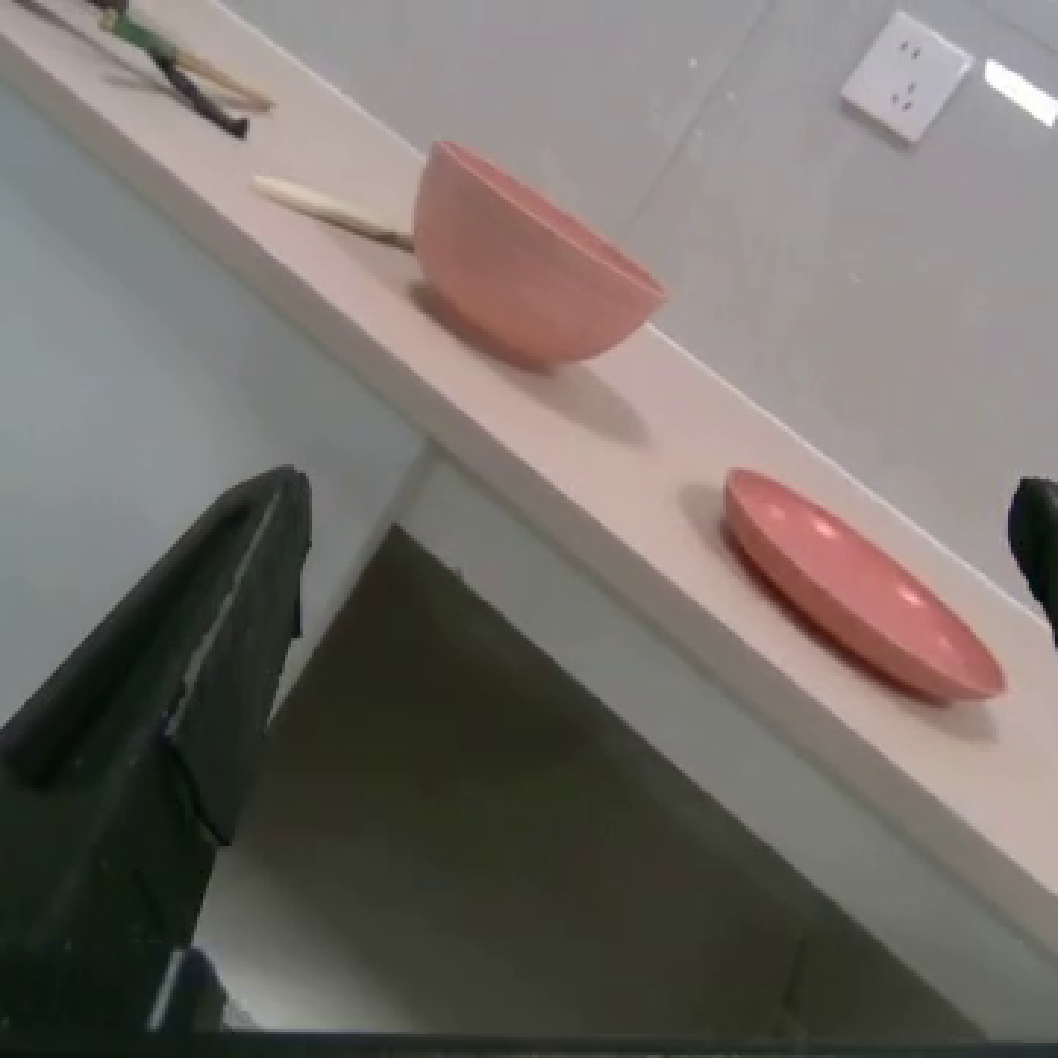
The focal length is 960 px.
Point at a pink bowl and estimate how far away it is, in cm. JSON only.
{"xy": [533, 260], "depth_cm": 46.6}
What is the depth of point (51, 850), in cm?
6.9
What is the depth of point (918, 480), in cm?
92.4
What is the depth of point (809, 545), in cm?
53.8
